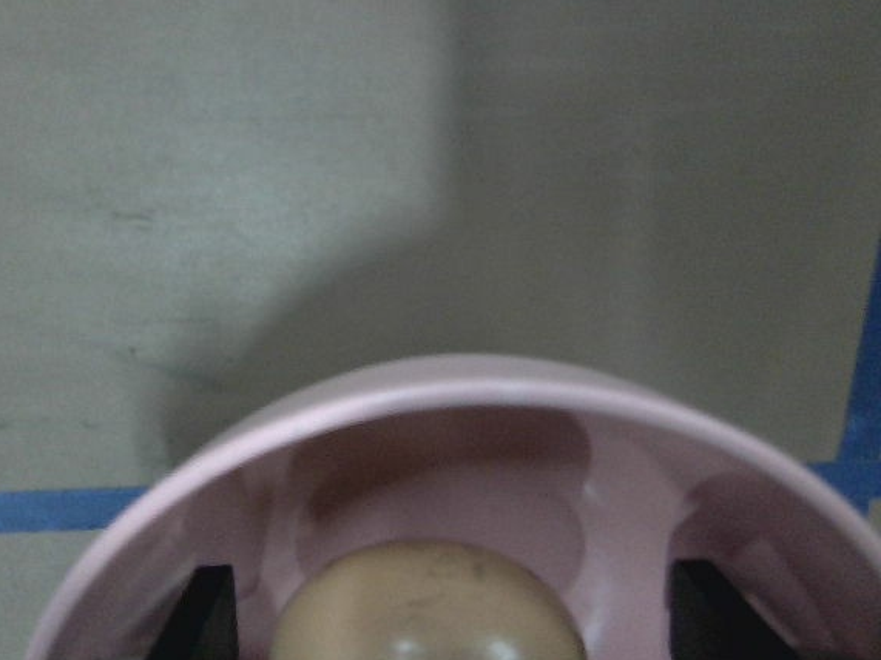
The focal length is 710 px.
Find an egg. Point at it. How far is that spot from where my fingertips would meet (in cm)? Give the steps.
Where the fingertips would meet: pixel (446, 579), depth ≈ 16.0 cm
Egg: pixel (426, 614), depth ≈ 12.1 cm
Ahead = object depth - fingertip depth = 12.1 - 16.0 = -3.9 cm
Right of the fingertips ≈ -0.6 cm
Down from the fingertips ≈ -0.8 cm
Total distance = √(ahead² + right² + down²) = √((-3.9)² + (-0.6)² + (-0.8)²) = 4.0 cm
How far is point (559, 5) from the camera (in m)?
0.12
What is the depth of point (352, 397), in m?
0.12
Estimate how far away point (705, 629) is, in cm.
12.9
